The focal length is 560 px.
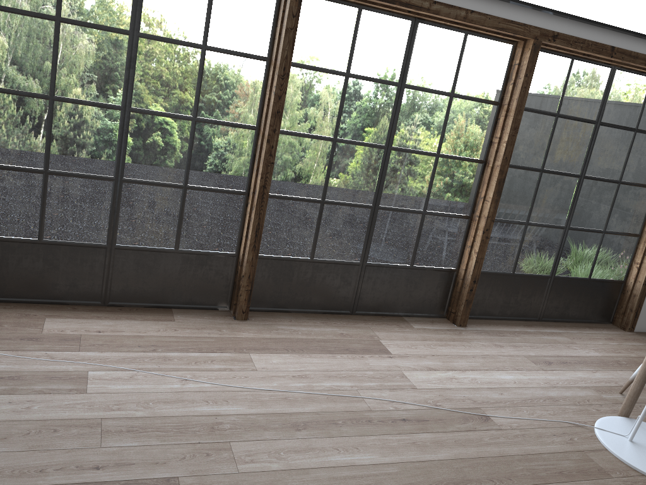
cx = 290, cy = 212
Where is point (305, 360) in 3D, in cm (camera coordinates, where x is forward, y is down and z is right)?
(335, 89, 9)

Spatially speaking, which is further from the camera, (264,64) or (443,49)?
(443,49)

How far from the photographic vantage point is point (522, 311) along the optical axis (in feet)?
15.4

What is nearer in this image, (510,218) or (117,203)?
(117,203)

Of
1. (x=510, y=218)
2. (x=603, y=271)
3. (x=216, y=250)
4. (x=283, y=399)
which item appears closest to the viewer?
(x=283, y=399)

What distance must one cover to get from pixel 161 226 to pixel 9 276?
943mm

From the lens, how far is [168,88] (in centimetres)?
336

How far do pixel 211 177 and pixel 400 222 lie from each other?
1.45m

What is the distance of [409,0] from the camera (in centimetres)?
351

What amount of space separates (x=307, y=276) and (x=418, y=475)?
172cm

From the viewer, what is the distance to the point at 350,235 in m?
4.00

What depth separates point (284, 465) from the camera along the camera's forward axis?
240 centimetres

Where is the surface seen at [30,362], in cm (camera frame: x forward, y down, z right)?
(283, 76, -132)

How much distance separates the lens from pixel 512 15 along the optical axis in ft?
12.3

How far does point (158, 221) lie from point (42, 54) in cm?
117

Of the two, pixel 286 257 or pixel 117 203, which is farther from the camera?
pixel 286 257

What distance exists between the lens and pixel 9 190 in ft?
10.7

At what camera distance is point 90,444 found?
7.61ft

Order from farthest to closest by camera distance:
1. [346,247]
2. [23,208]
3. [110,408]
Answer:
[346,247] → [23,208] → [110,408]

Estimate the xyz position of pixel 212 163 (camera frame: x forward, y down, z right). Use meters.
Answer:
(3.56, -0.31, -0.50)

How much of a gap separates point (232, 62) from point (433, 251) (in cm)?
207

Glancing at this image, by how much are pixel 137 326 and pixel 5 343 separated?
732mm

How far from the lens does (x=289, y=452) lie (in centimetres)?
249
